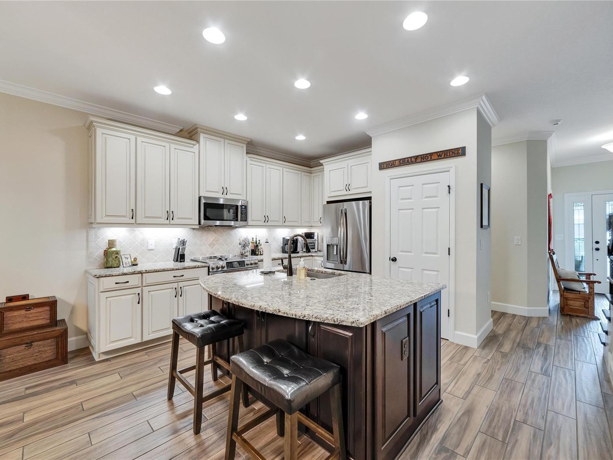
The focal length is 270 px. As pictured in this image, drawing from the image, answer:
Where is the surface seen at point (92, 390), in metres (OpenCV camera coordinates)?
(-1.83, 1.37, 2.37)

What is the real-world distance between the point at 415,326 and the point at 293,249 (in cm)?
343

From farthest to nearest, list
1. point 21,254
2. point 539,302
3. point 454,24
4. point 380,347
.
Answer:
point 539,302 > point 21,254 > point 454,24 > point 380,347

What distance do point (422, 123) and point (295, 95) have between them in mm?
1663

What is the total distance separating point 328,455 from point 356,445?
1.04 feet

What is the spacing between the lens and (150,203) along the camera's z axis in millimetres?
3471

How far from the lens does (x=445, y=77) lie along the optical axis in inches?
102

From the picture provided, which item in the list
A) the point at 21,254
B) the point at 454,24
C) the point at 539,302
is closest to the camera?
the point at 454,24

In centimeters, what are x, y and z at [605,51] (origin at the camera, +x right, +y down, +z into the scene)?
(248, -147, 219)

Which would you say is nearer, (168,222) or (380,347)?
(380,347)

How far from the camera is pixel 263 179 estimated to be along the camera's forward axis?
4.67 metres

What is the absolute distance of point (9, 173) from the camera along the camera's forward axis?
288cm

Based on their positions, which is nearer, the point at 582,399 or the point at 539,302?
the point at 582,399

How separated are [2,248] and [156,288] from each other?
1.48 meters

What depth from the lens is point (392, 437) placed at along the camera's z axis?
157cm

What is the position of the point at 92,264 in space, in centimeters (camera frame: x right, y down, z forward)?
(-255, 41, 333)

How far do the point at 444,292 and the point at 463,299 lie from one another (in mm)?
223

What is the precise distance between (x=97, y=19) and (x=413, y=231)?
358 cm

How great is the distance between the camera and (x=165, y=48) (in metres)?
2.25

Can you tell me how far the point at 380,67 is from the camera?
2.45 meters

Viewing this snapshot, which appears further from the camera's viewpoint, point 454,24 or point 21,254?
point 21,254

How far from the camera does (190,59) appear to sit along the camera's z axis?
7.83ft

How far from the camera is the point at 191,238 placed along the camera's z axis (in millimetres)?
4090
